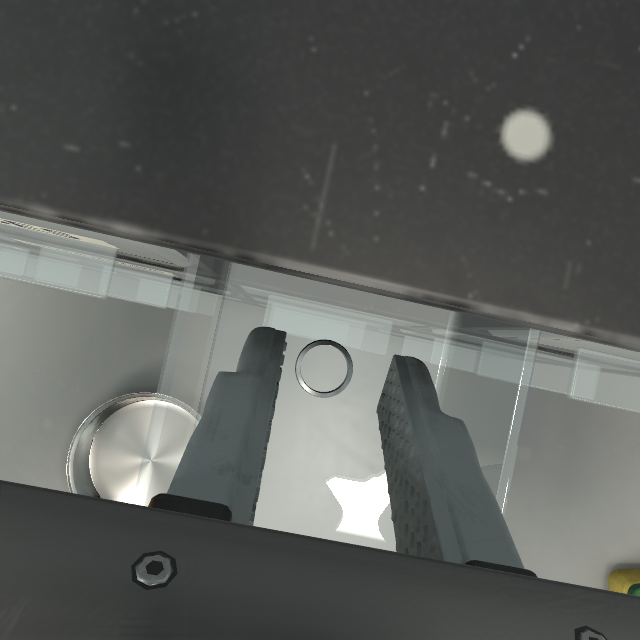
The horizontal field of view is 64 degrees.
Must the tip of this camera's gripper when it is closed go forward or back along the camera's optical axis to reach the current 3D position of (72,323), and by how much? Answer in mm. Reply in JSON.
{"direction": "forward", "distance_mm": 246}

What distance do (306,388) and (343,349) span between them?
0.019 m

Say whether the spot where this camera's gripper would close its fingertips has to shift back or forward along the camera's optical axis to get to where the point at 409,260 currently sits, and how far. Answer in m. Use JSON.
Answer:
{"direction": "back", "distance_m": 0.040}

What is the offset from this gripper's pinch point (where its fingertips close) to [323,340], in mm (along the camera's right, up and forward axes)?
(-3, 8, 26)

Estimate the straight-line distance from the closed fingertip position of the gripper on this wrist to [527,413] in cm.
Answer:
32.5

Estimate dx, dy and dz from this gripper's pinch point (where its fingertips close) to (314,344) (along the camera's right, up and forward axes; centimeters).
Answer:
(-0.6, 0.7, 2.5)

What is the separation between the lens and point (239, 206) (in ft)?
0.360

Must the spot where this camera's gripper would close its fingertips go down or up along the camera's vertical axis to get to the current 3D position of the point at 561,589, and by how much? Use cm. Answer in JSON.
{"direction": "down", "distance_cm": 1.9}

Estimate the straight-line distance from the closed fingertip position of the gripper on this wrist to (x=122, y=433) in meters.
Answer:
0.291

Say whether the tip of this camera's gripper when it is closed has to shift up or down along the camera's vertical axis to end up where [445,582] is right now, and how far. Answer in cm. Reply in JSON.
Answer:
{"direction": "down", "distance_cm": 1.7}

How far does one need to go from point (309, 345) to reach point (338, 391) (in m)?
0.019

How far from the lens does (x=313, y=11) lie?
11.2 cm

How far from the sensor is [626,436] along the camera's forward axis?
1.405 ft

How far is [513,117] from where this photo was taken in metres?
0.114

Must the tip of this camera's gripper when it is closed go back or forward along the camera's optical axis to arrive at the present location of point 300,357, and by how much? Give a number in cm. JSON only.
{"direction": "forward", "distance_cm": 2.5}

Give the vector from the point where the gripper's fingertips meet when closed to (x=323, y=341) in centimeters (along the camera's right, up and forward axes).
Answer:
(-0.3, 0.8, 2.6)

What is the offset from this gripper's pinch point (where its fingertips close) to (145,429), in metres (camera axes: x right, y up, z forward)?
(-0.138, -0.069, 0.237)

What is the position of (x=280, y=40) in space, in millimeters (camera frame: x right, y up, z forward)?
(-9, 61, 111)

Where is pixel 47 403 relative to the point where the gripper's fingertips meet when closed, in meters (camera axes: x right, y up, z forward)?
(-0.217, -0.050, 0.244)

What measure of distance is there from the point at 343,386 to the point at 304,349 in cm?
1.9
